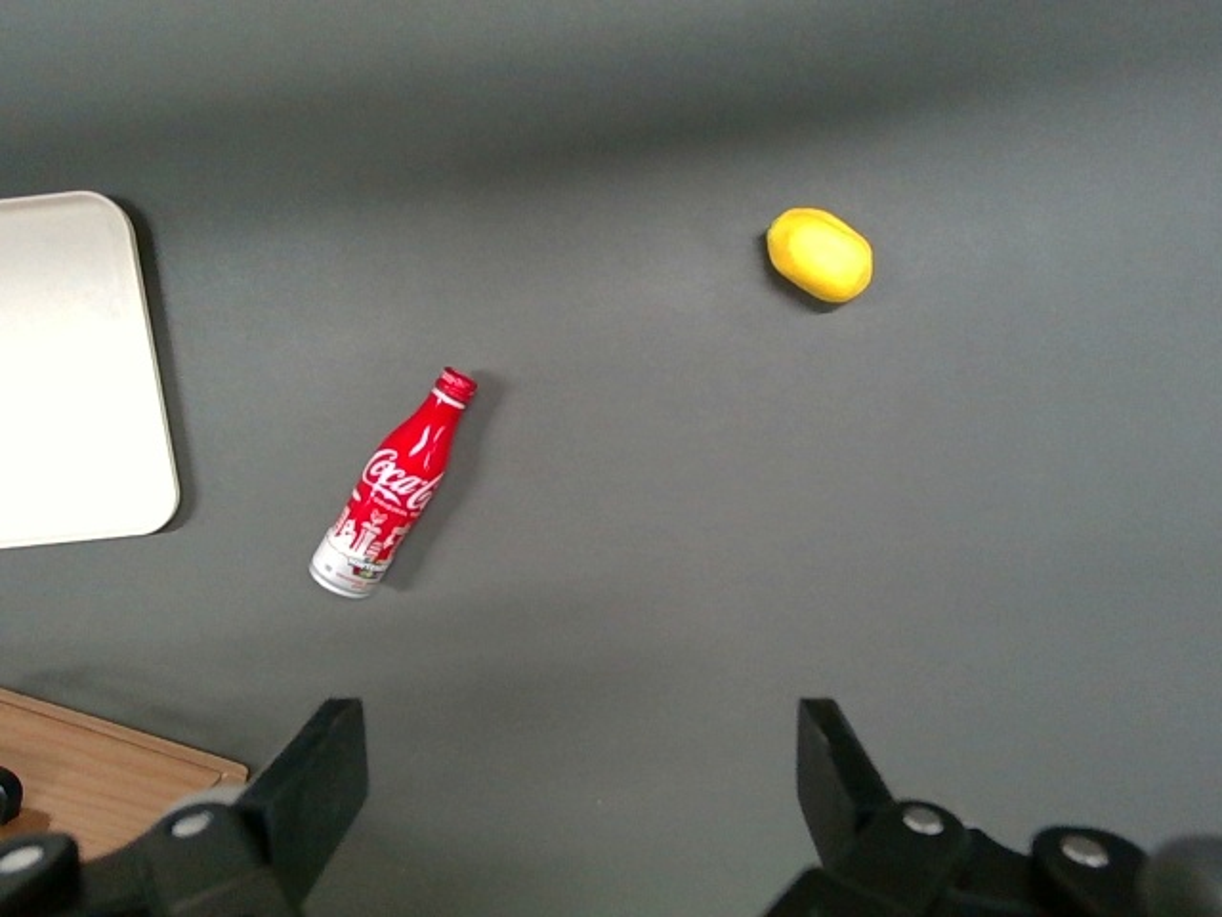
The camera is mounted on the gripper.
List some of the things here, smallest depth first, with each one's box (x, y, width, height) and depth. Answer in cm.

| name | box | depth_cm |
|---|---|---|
| yellow lemon | [768, 208, 105, 96] | 52.1 |
| red coca-cola bottle | [309, 369, 168, 229] | 54.5 |
| brown wooden board | [0, 690, 248, 170] | 55.7 |
| white tray | [0, 193, 178, 355] | 58.6 |

